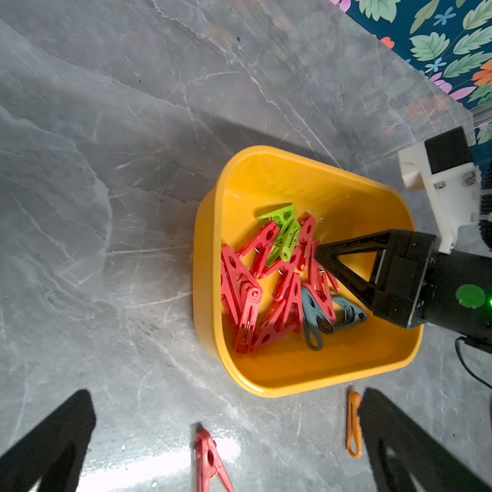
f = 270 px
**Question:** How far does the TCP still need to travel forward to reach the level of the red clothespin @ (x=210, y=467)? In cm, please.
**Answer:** roughly 5.2 centimetres

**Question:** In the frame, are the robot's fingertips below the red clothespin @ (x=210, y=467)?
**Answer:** no

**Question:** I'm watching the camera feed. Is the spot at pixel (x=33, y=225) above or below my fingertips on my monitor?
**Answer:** above

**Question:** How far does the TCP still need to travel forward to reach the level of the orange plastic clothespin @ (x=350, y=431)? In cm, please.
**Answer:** roughly 11.7 centimetres

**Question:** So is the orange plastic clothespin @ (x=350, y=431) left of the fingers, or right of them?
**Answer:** right

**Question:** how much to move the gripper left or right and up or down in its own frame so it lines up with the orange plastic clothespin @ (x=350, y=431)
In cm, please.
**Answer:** right by 12.6 centimetres and down by 21.0 centimetres

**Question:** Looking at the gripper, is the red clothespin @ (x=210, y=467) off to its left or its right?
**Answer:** left

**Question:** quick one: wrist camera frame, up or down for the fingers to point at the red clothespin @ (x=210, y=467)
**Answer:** down

